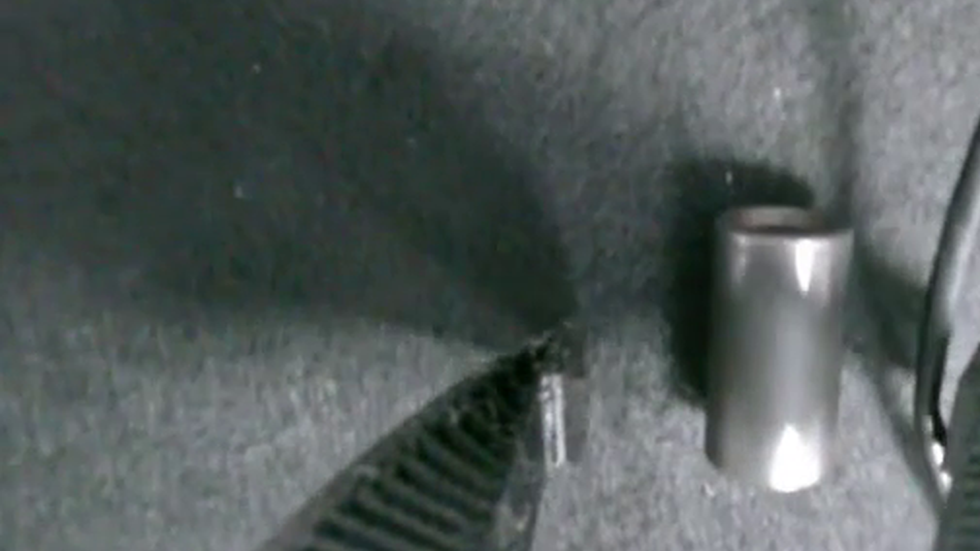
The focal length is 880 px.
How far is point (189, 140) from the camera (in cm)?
13.2
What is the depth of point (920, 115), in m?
0.127
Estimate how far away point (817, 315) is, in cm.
12.0
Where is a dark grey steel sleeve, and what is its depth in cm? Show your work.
Position in the image: (783, 262)
Endpoints: (765, 486), (786, 208)
Span in pixels = sqrt((786 - 765)^2 + (486 - 208)^2) = 279 px
True span: about 3.9 cm
Distance from the camera = focal length * true span / span in pixels = 880 * 3.9 / 279 = 12.3 cm
